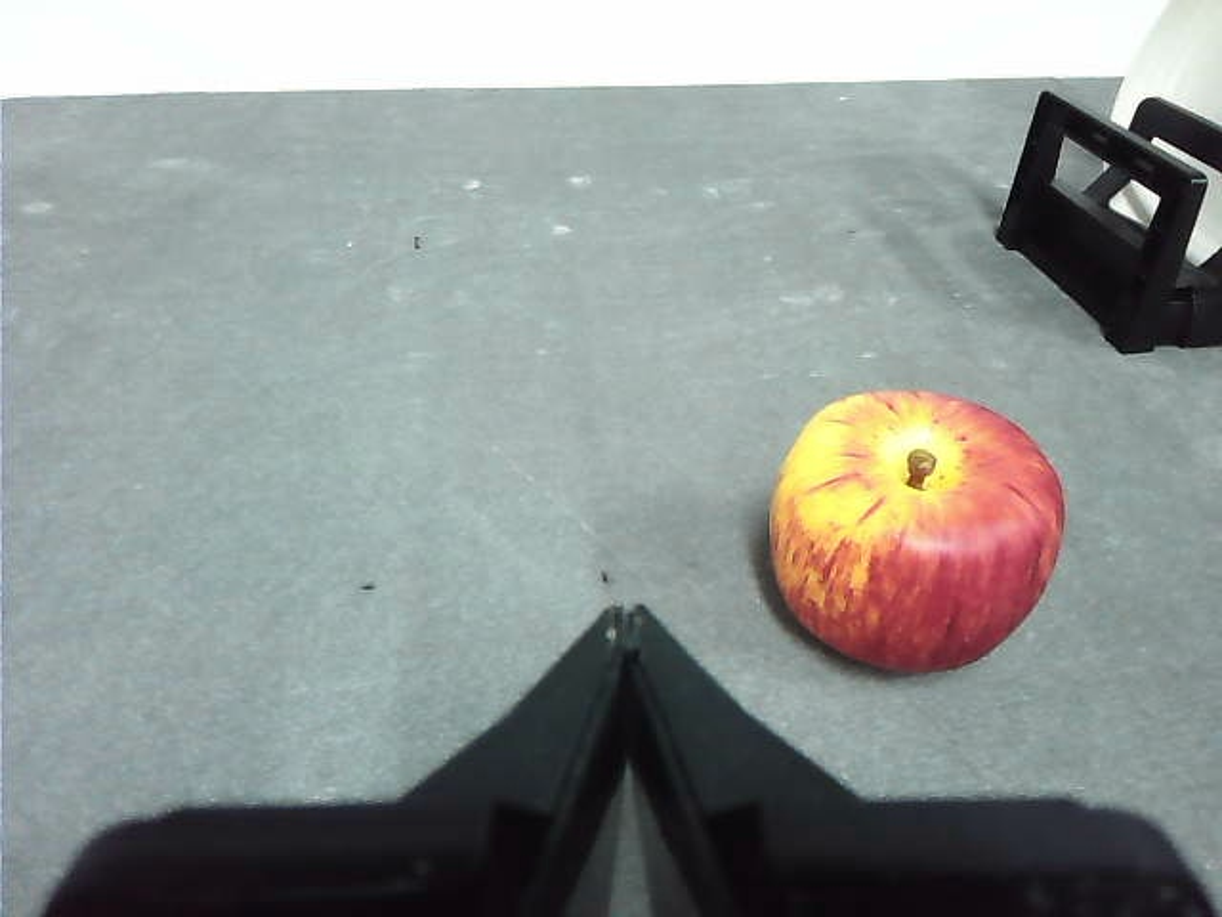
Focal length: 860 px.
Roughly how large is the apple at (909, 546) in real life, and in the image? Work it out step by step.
Actual size ≈ 7.4 cm
Opposite edges: (880, 665), (947, 396)
Apparent size = √((947 − 880)² + (665 − 396)²) = 277 px
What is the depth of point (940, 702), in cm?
23.8
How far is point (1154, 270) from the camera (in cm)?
36.4
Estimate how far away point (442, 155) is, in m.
0.559
